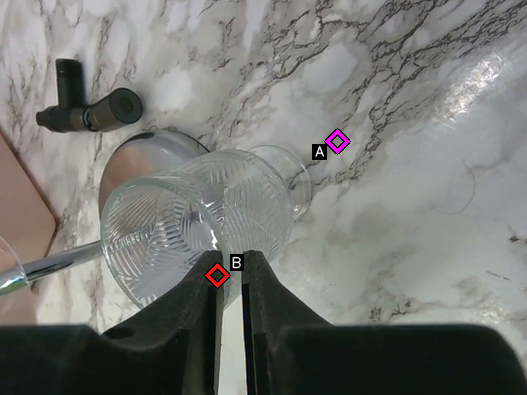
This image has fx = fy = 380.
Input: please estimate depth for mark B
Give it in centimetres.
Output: 12.4 centimeters
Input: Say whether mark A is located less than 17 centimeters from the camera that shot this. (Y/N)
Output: N
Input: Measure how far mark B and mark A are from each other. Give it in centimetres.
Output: 13.3 centimeters
